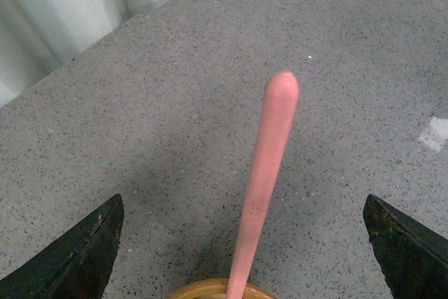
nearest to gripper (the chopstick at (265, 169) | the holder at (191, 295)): The chopstick.
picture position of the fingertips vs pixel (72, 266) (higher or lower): Higher.
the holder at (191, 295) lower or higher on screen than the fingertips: Lower.
